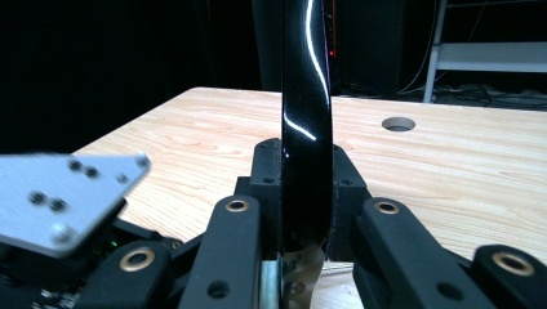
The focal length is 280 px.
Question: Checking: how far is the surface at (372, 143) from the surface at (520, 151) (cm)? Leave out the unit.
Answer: 17.5

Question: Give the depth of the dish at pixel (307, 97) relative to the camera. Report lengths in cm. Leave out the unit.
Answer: 7.8

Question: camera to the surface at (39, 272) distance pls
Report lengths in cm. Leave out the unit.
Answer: 11.2

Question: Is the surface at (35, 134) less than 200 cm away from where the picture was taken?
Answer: Yes.

